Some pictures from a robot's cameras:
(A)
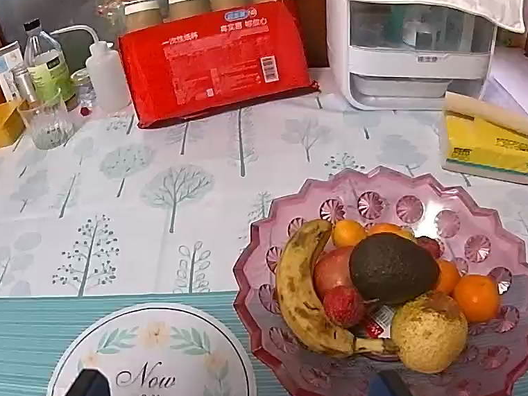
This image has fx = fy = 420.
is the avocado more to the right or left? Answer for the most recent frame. right
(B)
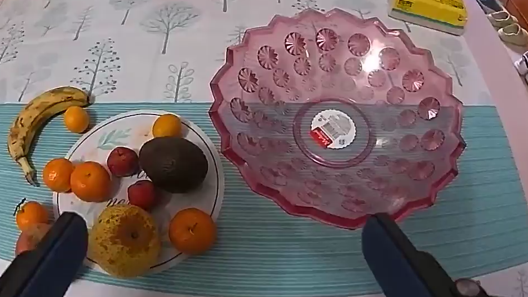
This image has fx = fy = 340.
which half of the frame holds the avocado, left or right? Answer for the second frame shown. left
